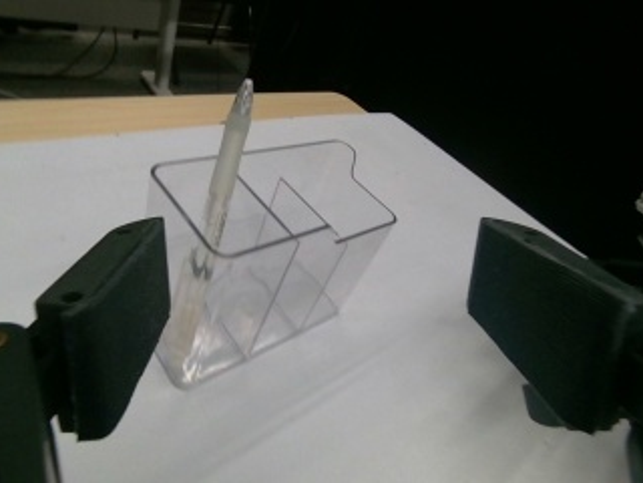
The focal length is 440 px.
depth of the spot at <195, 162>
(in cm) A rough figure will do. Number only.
20
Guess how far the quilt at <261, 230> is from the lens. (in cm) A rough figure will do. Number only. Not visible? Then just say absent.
absent
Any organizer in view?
yes
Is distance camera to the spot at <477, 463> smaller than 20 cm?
no
